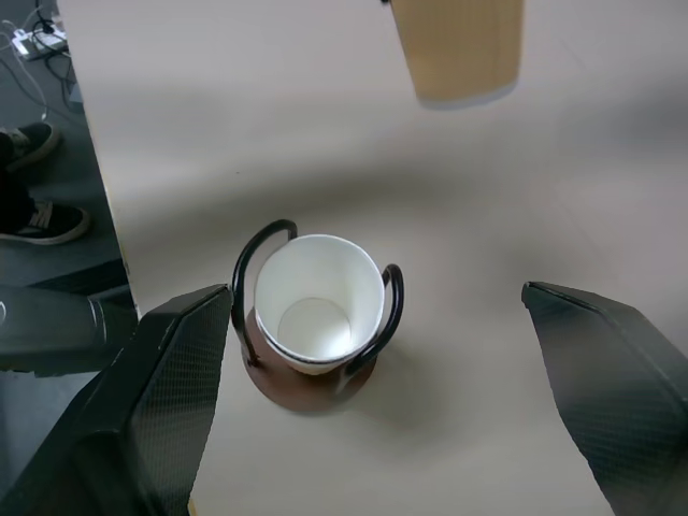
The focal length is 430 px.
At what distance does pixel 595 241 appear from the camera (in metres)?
0.422

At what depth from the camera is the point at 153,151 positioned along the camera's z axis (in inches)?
15.97

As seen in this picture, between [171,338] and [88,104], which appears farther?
[88,104]

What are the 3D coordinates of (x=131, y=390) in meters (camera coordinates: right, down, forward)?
(-0.030, 0.019, 0.060)

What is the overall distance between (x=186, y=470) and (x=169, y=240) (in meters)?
0.324

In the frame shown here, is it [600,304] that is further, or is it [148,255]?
[148,255]

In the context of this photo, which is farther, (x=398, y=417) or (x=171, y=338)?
(x=398, y=417)

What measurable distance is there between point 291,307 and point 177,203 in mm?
145

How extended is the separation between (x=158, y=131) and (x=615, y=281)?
0.467 metres

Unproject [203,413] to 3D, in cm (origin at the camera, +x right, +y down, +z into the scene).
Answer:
(-2.6, 3.0, 8.2)

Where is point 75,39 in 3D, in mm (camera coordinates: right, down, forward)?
(-286, -239, 456)

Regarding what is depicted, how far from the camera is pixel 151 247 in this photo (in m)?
0.363

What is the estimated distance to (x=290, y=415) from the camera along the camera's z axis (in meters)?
0.317

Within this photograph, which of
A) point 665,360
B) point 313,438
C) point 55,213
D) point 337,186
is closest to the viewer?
point 665,360

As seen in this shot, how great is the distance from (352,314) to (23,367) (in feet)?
1.222

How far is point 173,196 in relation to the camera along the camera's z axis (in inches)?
15.25

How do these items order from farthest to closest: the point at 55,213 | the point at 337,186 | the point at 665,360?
the point at 55,213 → the point at 337,186 → the point at 665,360

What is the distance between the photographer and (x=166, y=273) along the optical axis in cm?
35.4

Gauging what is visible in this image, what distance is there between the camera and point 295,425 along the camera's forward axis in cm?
31.4

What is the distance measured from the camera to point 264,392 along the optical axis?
32.0 cm

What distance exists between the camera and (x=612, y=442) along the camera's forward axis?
0.236 ft
